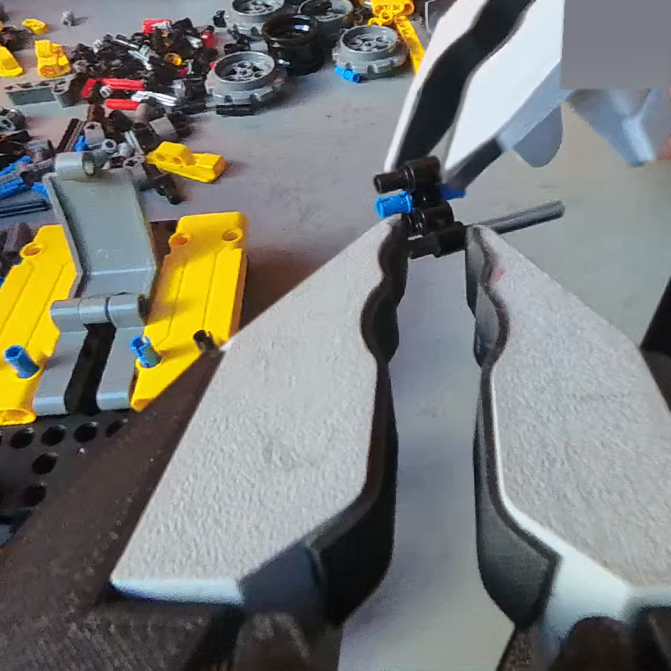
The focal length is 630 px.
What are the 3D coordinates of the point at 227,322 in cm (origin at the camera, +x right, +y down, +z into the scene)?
(-2.9, -0.5, 18.9)

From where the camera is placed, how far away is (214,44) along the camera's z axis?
14.28 inches

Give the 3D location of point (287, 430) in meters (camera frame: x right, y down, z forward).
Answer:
(-0.005, 0.012, 0.084)

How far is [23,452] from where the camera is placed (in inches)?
7.11

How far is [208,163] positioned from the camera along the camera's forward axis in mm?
282

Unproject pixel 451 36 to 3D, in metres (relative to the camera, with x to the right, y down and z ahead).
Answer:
(0.035, -0.089, 0.178)

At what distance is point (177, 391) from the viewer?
0.305ft

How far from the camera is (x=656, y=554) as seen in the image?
64mm

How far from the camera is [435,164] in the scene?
0.495 ft

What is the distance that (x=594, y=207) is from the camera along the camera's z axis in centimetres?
24.6

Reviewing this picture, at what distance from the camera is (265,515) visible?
75 mm

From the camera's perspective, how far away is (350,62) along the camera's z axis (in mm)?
319
